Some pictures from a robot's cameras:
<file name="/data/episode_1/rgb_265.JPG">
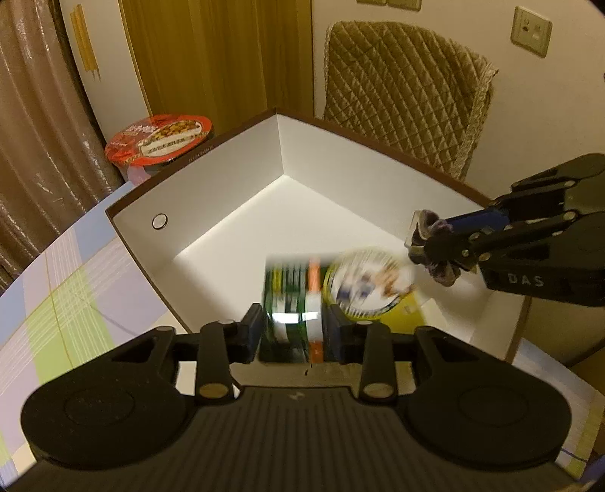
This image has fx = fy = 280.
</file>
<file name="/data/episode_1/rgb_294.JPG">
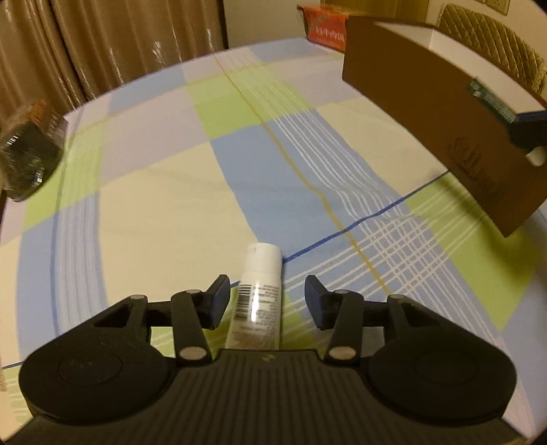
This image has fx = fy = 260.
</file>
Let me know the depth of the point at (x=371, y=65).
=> 11.4 inches
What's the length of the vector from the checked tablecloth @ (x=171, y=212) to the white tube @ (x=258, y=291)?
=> 5.0 inches
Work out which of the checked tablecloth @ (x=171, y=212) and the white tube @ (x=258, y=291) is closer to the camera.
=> the white tube
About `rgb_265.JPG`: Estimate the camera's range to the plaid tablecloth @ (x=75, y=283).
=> 12.4 inches
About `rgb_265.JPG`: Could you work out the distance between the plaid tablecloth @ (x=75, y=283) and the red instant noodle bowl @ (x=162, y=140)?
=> 9.8 inches
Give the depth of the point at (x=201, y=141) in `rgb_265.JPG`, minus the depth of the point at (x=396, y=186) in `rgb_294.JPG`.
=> 4.1 inches
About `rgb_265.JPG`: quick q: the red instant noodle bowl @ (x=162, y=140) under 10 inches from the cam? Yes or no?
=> no
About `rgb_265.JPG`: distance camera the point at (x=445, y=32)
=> 16.7 inches
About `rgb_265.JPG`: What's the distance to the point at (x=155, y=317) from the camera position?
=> 11.3 inches
